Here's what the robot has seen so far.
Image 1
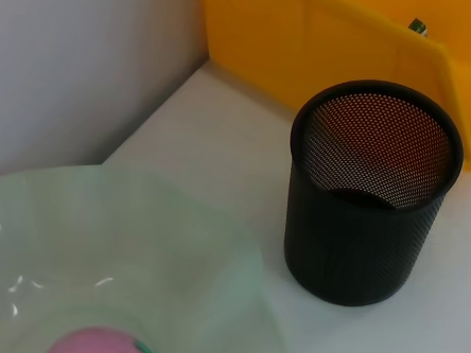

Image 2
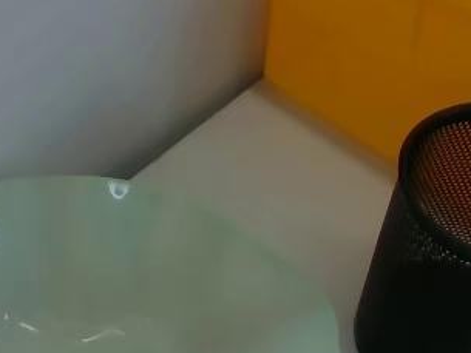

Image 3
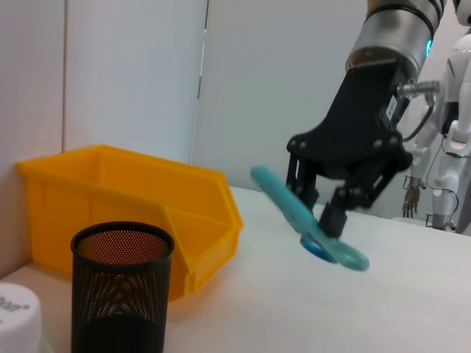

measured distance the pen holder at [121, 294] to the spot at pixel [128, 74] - 383 millimeters
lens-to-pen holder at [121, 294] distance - 341 millimeters
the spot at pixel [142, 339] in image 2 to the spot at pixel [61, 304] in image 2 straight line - 39 millimeters
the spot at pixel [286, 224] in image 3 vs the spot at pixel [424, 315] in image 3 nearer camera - The spot at pixel [424, 315] in image 3
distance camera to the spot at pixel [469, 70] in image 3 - 1739 millimeters
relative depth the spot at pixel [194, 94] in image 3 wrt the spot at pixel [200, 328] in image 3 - 440 millimeters
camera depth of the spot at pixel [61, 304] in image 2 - 403 millimeters
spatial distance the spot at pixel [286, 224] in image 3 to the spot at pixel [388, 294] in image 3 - 212 millimeters
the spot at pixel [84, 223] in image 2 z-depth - 394 millimeters
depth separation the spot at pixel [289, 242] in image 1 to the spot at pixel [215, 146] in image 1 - 75 millimeters
